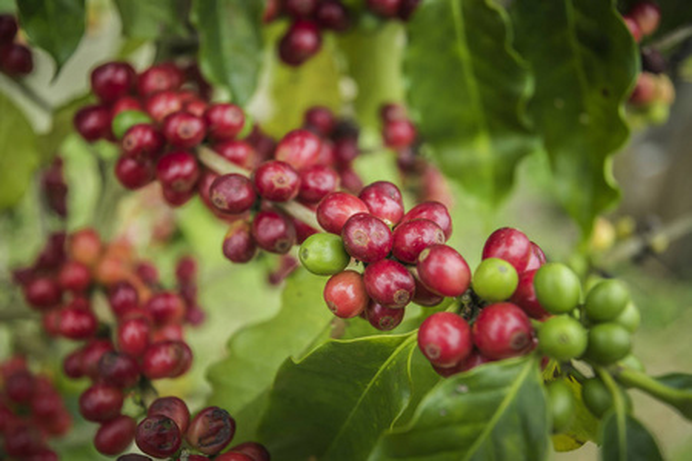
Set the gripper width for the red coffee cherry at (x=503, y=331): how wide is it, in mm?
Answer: I'd estimate 13 mm.
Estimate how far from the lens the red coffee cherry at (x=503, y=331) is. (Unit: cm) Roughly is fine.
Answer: That's 19 cm.
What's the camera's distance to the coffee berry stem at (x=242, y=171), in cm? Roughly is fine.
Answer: About 24 cm.
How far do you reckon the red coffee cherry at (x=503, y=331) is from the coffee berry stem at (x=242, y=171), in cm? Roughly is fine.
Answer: Roughly 9 cm.
